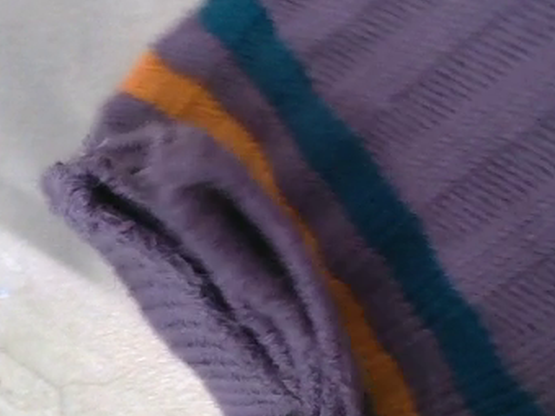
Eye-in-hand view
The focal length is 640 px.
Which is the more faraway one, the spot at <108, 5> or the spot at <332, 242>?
the spot at <108, 5>

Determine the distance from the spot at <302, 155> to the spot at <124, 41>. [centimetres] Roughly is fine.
6 cm

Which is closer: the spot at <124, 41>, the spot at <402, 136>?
the spot at <402, 136>

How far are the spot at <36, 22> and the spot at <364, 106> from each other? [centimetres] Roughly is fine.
10 cm

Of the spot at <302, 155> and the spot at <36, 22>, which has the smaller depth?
the spot at <302, 155>

